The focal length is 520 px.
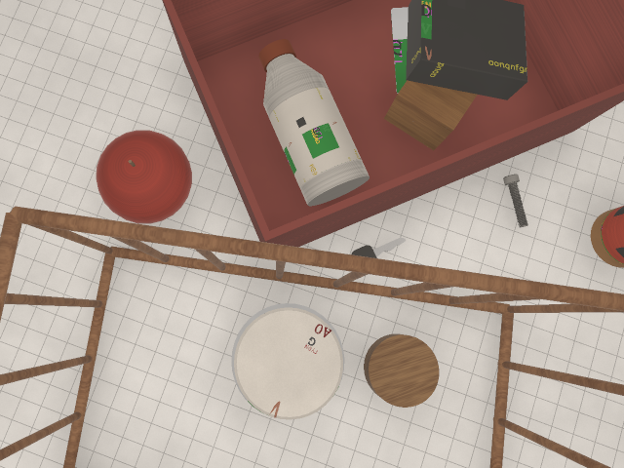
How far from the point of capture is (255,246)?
27.7 cm

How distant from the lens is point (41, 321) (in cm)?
43.5

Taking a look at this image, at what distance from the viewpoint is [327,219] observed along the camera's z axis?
365mm

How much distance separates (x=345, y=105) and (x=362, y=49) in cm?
5.7

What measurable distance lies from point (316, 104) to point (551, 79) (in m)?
0.221

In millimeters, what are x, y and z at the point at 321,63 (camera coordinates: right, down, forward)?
(8, -157, 484)

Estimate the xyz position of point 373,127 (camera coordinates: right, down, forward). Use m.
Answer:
(0.055, -0.097, 0.479)

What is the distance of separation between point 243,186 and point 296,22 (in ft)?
0.733

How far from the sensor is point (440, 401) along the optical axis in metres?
0.449

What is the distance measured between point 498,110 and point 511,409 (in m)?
0.262

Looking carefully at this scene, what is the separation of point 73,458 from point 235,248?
26.9 cm

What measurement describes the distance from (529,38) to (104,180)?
15.43 inches

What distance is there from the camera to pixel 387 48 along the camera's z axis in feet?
1.612

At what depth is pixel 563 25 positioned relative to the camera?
444 mm

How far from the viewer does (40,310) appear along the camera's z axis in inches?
17.16

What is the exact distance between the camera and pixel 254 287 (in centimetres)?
45.2

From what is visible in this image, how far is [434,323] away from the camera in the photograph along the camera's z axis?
1.504ft

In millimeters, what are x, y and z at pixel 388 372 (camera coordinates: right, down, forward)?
(61, 112, 427)
